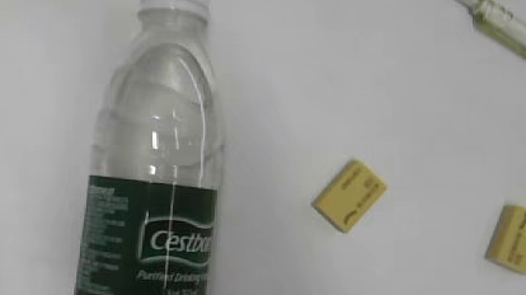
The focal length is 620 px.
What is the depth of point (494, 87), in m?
0.330
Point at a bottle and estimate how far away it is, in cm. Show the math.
Location: (158, 151)
Edges: (92, 165), (220, 181)
Span in pixels = √((220 − 92)² + (181 − 165)²) = 129 px
True span ≈ 5.6 cm
Distance = focal length × true span / span in pixels = 620 × 5.6 / 129 = 26.9 cm
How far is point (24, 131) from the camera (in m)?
0.302
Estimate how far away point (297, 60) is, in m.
0.318
